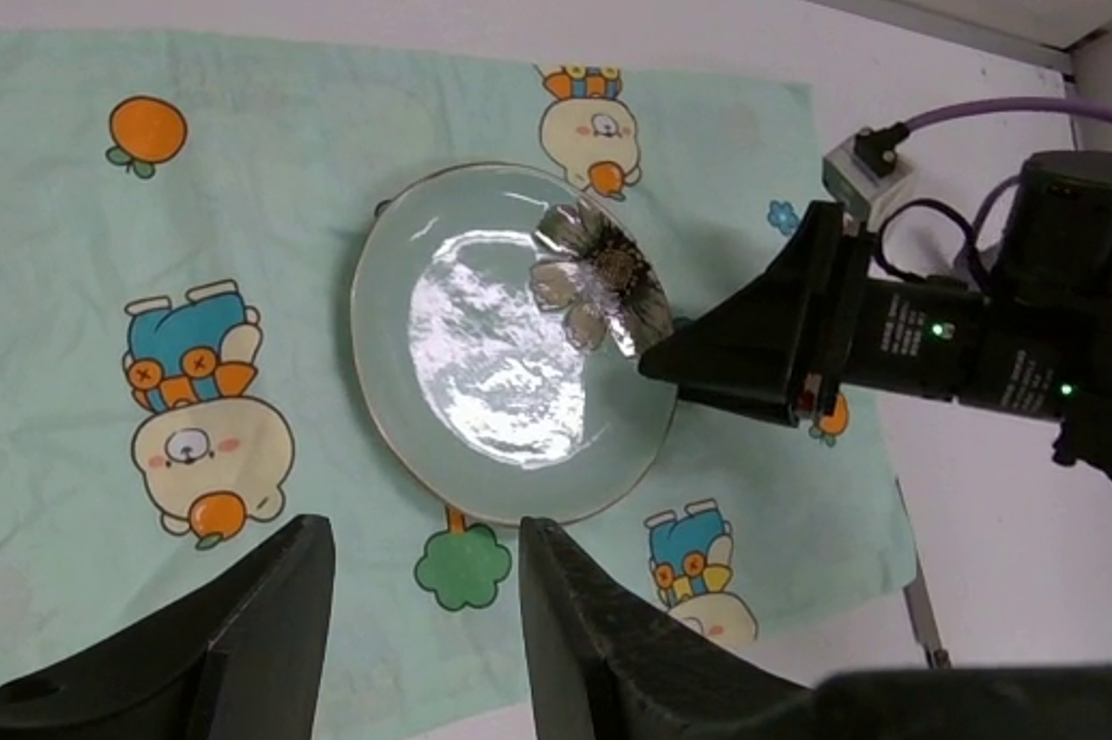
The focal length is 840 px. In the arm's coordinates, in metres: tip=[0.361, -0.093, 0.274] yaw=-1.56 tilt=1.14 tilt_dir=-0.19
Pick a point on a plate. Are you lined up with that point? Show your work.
Plate: at (497, 325)
Spot straight below the gripper: (212, 583)
Offset right in the image ~ 0.143 m
Offset up in the image ~ 0.139 m
Image right, in the arm's axes = (cos(yaw), sin(yaw)) = (cos(-1.56), sin(-1.56)) = (0.011, -1.000)
Image up, in the arm's axes = (-sin(yaw), cos(yaw)) = (1.000, 0.011)
Move = offset right * image right + offset up * image up = 0.143 * (0.011, -1.000) + 0.139 * (1.000, 0.011) = (0.141, -0.141) m
New position = tip + move = (0.361, -0.093) + (0.141, -0.141) = (0.502, -0.234) m
Distance to move = sqrt(0.141**2 + (-0.141)**2) = 0.199 m
Lined up (within 0.02 m)? 0.199 >= 0.02, so no
